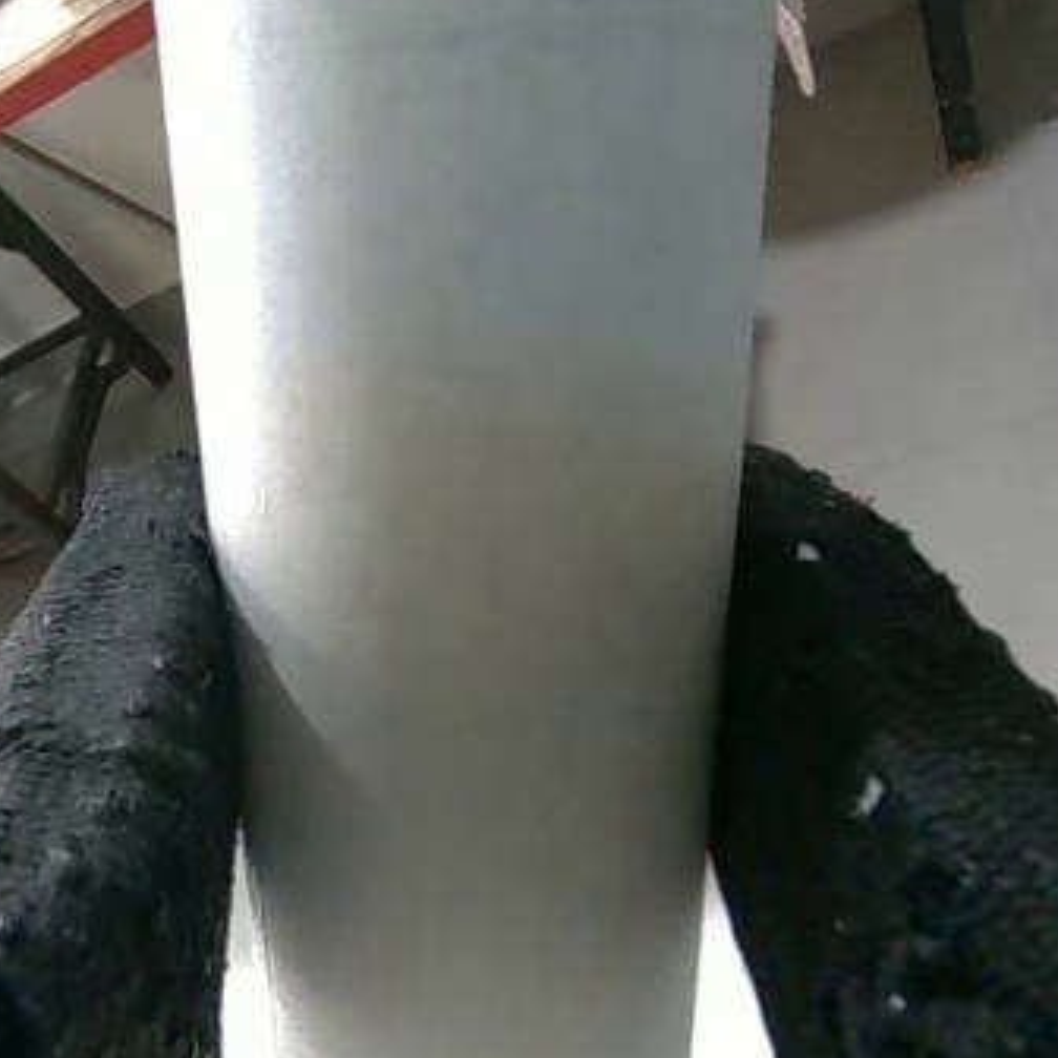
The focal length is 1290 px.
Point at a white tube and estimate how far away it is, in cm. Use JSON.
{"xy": [464, 392], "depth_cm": 6.4}
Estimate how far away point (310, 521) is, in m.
0.069
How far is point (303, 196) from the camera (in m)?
0.064
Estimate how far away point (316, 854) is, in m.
0.081
